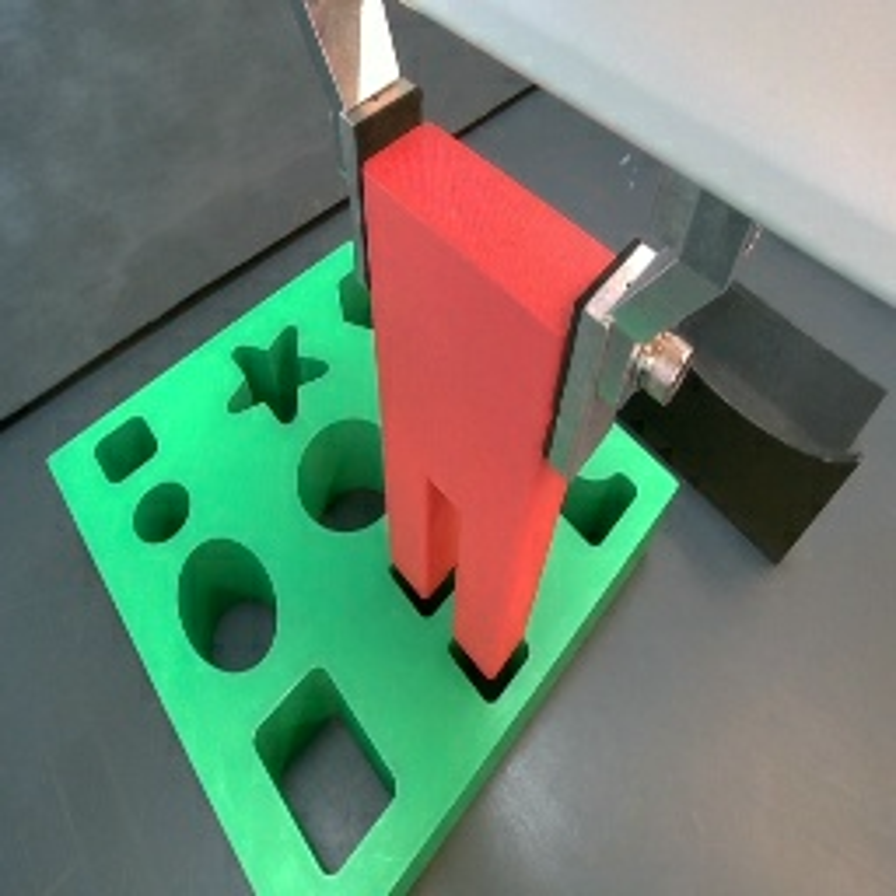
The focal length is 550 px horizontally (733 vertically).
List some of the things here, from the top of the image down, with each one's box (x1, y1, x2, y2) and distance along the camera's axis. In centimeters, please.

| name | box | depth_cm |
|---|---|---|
| green shape sorter board | [49, 248, 676, 896] | 26.6 |
| black curved block | [620, 284, 886, 564] | 34.9 |

